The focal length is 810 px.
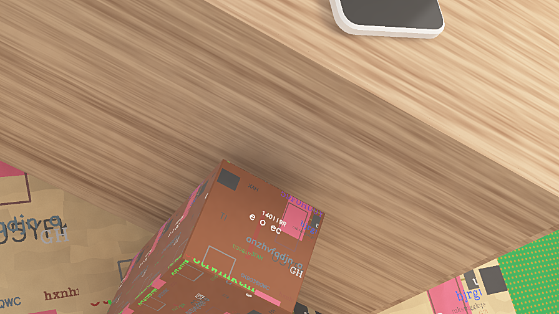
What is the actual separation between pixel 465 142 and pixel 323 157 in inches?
3.54

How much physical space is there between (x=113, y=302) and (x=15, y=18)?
0.234m

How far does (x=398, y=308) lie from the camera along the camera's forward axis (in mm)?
720

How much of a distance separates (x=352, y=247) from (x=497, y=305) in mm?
260

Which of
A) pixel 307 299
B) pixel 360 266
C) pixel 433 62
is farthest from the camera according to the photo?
pixel 307 299

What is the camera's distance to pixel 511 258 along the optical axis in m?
1.946

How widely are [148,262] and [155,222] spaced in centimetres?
9.6

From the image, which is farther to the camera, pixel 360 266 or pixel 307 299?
pixel 307 299

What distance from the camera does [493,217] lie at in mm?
490

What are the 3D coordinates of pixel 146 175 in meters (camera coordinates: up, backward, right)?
(-0.013, -0.573, -0.094)

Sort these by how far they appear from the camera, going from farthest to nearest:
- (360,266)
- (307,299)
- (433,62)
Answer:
(307,299) > (360,266) > (433,62)

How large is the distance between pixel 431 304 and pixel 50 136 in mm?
374

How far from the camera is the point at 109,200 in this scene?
2.049 ft

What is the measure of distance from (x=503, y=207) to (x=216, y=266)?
17.4cm

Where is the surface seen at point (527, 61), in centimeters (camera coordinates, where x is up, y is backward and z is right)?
(5.7, -49.0, 15.0)

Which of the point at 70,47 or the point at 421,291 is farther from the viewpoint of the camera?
the point at 421,291

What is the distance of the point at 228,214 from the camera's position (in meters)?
0.455

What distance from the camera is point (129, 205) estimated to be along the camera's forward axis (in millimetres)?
621

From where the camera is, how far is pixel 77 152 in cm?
57.6

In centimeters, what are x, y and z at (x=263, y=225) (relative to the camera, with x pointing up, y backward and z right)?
(-3.9, -46.1, -0.9)

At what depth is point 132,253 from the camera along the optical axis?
0.636 metres

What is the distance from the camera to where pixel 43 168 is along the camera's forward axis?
2.006ft
